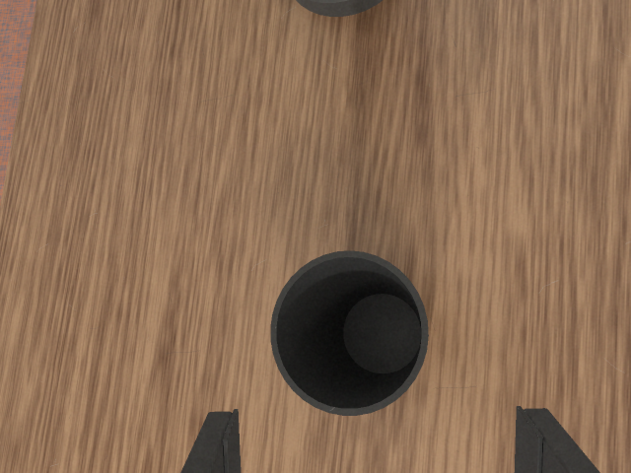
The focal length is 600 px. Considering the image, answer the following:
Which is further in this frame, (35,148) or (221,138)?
(35,148)

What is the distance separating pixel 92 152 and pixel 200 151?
8.8cm

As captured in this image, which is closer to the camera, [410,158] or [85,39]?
[410,158]

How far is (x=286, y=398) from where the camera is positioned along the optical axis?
14.10 inches

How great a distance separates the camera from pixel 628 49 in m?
0.331

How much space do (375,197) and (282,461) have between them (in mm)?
167

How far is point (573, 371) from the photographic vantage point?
1.028ft

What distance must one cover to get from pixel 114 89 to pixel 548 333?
13.22 inches

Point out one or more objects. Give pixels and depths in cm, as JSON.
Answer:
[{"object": "cup", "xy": [349, 333], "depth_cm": 34.9}]

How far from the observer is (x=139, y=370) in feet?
1.284

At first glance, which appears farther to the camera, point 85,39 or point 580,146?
point 85,39

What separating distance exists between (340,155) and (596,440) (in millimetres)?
213

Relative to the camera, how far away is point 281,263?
37.3 cm

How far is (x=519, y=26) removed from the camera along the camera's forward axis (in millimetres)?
352

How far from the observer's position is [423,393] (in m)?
0.335

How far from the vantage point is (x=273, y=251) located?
1.235ft

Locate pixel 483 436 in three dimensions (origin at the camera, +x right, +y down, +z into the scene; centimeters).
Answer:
(9.1, 10.8, 32.1)

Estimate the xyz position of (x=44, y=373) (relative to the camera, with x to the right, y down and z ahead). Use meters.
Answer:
(-0.188, 0.095, 0.413)
